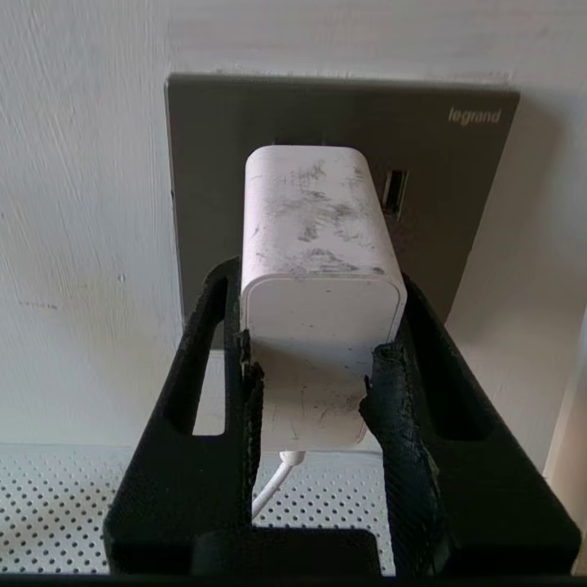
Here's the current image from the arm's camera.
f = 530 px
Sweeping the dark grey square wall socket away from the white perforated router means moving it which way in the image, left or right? right
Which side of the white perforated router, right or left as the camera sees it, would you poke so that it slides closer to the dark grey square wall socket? left
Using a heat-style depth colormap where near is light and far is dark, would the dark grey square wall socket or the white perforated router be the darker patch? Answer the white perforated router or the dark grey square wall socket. the dark grey square wall socket
